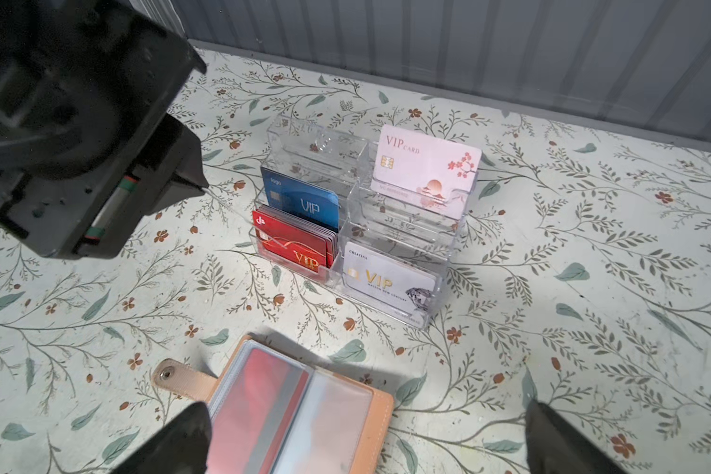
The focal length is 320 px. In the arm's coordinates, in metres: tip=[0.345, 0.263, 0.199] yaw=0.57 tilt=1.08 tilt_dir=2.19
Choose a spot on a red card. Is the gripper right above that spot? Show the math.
Red card: pixel (256, 414)
Spot straight below the gripper: (385, 455)
Error right in the picture ~ -0.100 m
Error up in the picture ~ 0.026 m
Picture right, in the arm's axes = (cos(yaw), sin(yaw)) = (cos(0.57), sin(0.57)) = (0.842, 0.540)
Picture up, in the arm's axes = (-sin(yaw), cos(yaw)) = (-0.540, 0.842)
Move = error right * picture right + error up * picture up = -0.100 * (0.842, 0.540) + 0.026 * (-0.540, 0.842) = (-0.098, -0.032) m
Target = tip + move = (0.345, 0.263) + (-0.098, -0.032) = (0.247, 0.231) m
Length of the move = sqrt((-0.098)**2 + (-0.032)**2) = 0.103 m
Lined up (within 0.02 m)? 0.103 >= 0.02, so no
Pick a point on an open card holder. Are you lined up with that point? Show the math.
Open card holder: pixel (376, 434)
Spot straight below the gripper: (385, 455)
Error right in the picture ~ -0.005 m
Error up in the picture ~ 0.010 m
Picture right, in the arm's axes = (cos(yaw), sin(yaw)) = (cos(0.57), sin(0.57)) = (0.842, 0.540)
Picture up, in the arm's axes = (-sin(yaw), cos(yaw)) = (-0.540, 0.842)
Move = error right * picture right + error up * picture up = -0.005 * (0.842, 0.540) + 0.010 * (-0.540, 0.842) = (-0.010, 0.006) m
Target = tip + move = (0.345, 0.263) + (-0.010, 0.006) = (0.335, 0.269) m
Length of the move = sqrt((-0.010)**2 + 0.006**2) = 0.012 m
Lined up (within 0.02 m)? 0.012 < 0.02, so yes
